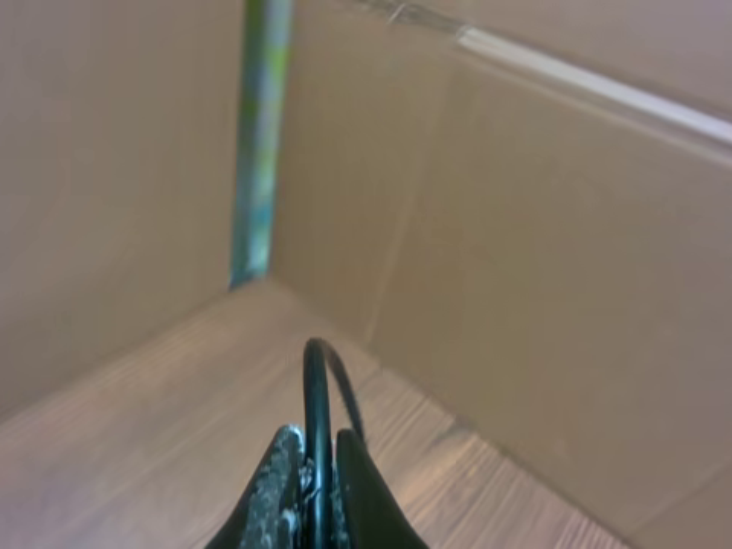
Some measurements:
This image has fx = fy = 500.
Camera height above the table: 54.7 cm
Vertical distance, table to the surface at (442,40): 42.5 cm
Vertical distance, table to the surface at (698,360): 25.1 cm
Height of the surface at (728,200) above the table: 38.6 cm
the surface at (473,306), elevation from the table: 17.3 cm
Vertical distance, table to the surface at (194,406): 0.0 cm
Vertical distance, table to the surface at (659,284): 30.0 cm
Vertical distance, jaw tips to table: 45.9 cm
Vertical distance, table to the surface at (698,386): 22.7 cm
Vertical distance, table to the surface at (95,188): 25.6 cm
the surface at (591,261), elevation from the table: 29.0 cm
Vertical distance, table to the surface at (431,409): 0.0 cm
